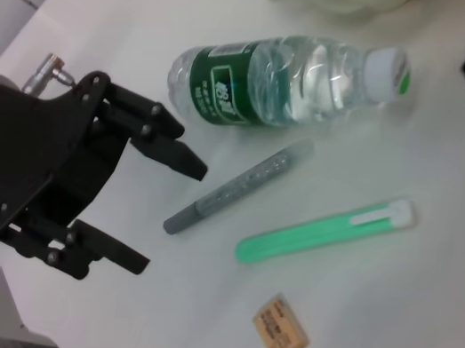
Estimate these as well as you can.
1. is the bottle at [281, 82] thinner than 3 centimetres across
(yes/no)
No
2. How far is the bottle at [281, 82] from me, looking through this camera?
13.6 inches
